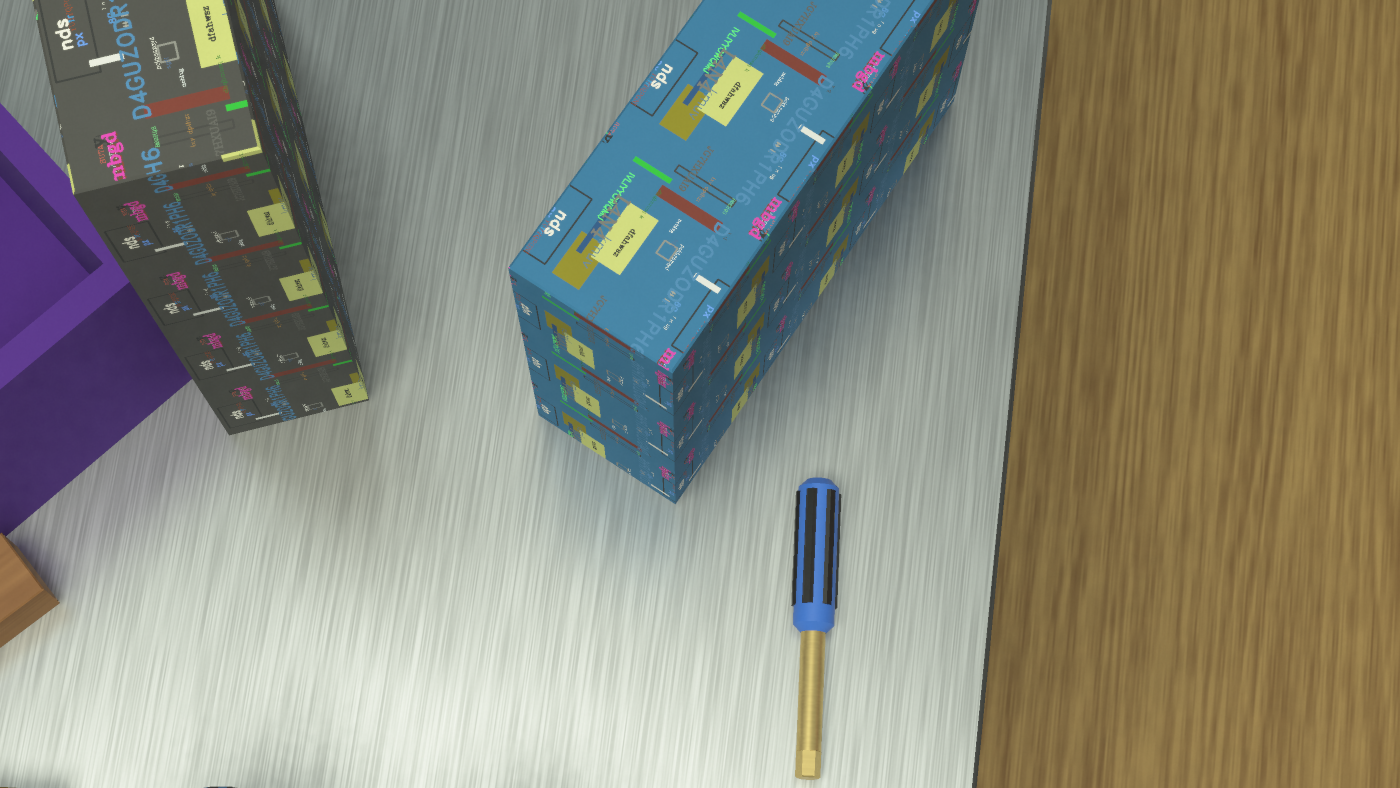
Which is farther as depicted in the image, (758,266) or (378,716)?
(378,716)

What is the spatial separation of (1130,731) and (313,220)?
41.75 inches

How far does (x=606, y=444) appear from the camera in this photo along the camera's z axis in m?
0.996

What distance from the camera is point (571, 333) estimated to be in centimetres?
87.8

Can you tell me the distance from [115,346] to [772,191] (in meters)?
0.256

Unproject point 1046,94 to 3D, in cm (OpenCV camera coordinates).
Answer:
(26.4, -22.9, 199.9)

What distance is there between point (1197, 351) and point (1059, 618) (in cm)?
22.9

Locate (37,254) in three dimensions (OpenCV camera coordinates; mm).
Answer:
(-263, -55, 1039)

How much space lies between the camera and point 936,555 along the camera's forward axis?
1.010 m

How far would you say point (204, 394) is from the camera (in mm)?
966

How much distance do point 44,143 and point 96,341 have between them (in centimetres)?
15.7

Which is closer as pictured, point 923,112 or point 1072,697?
point 923,112

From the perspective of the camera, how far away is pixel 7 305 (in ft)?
3.391

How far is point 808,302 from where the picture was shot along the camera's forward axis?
102.2cm

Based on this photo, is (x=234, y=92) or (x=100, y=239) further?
(x=100, y=239)

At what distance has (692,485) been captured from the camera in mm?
1017

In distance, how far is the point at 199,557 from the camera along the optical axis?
39.72 inches
